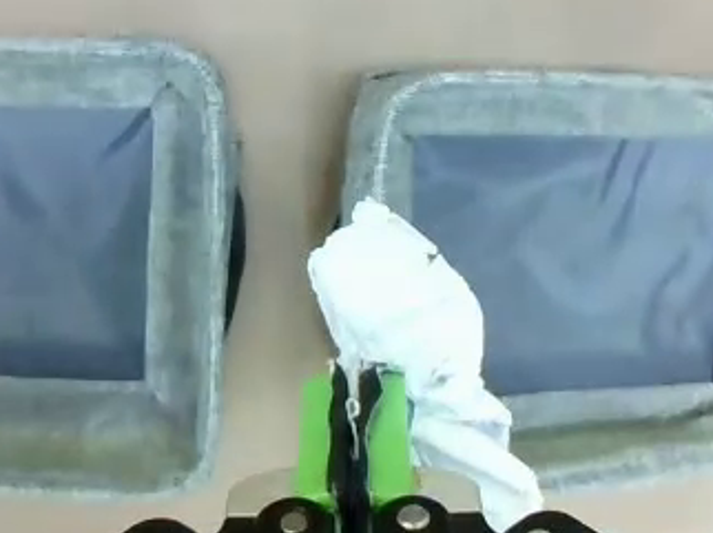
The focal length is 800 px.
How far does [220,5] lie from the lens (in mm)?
408

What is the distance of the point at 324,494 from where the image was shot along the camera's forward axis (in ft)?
0.385

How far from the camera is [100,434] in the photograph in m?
0.430

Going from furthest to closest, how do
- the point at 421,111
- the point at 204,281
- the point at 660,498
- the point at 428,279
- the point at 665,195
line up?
the point at 660,498 → the point at 665,195 → the point at 421,111 → the point at 204,281 → the point at 428,279

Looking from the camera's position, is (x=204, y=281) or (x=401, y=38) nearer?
(x=204, y=281)

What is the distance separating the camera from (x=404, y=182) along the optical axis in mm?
429

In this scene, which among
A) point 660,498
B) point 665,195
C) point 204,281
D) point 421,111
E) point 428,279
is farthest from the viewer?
point 660,498

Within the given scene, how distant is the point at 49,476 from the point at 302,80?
249mm

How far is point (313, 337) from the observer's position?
0.454m

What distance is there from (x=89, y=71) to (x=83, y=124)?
3.3 cm

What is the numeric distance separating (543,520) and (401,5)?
359 millimetres

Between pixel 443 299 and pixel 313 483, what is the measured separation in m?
0.044

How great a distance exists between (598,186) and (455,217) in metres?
0.089

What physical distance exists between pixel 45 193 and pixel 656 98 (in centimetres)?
34.8

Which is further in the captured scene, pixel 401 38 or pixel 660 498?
pixel 660 498

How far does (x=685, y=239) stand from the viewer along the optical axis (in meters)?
0.467

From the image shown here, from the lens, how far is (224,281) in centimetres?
36.6

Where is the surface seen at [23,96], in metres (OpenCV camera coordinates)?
(-0.177, -0.090, 0.396)

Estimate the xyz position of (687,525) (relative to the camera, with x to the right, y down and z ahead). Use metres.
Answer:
(0.239, 0.188, 0.526)

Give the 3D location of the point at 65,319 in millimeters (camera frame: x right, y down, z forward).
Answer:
(-162, 31, 428)

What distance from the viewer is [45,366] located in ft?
1.421

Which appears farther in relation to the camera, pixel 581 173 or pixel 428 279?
pixel 581 173

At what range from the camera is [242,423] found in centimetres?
46.2
